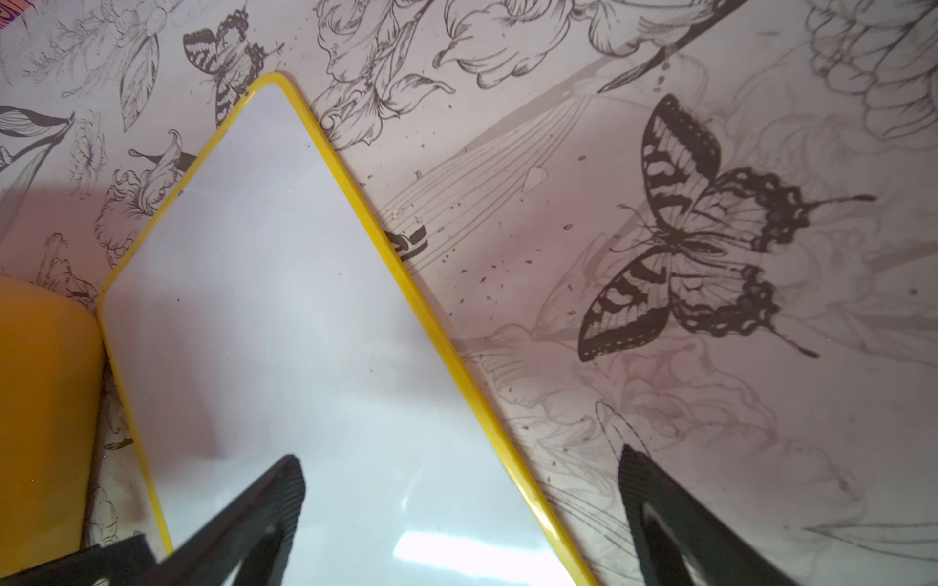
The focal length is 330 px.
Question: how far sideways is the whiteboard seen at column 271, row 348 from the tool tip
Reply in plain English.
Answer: 4.0 inches to the left.

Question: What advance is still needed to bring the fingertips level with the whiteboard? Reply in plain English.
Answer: Roughly 3.2 inches.

